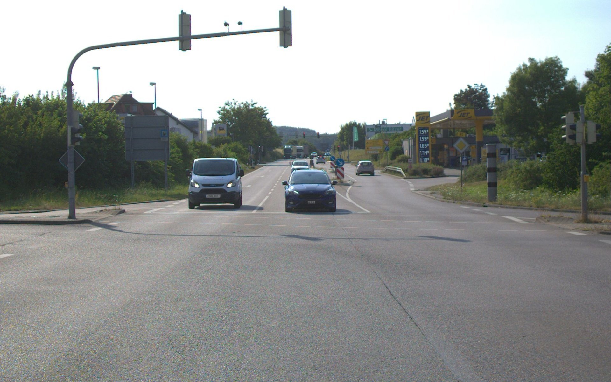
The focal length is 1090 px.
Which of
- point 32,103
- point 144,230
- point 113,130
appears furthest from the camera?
point 113,130

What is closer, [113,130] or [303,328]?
[303,328]

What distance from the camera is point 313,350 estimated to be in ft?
30.7

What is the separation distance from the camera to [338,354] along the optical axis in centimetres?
927

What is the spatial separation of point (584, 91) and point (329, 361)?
218ft

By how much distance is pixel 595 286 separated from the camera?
1470 centimetres

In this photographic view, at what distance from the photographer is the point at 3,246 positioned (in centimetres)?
2199

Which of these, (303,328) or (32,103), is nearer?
(303,328)

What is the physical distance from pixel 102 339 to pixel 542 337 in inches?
160

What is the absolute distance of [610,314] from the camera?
11.9 m

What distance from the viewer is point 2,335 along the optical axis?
1017 cm

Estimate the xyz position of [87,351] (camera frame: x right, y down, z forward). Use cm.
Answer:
(-185, 139, 933)

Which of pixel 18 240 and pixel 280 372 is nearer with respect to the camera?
pixel 280 372

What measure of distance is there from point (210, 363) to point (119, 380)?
98 cm

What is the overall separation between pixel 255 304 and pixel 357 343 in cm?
307

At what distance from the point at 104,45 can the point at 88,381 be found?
27.2 meters

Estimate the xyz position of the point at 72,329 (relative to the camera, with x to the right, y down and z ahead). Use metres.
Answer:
(-2.23, 1.37, 10.53)

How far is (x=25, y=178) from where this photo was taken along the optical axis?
52.9 meters

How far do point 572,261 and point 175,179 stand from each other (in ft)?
176

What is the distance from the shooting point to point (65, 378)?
318 inches

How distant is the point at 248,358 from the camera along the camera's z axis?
8.92m

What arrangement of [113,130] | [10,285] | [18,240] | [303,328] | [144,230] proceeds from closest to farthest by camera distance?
[303,328]
[10,285]
[18,240]
[144,230]
[113,130]

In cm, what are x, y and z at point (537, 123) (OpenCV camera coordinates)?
(1526, -414, 7107)
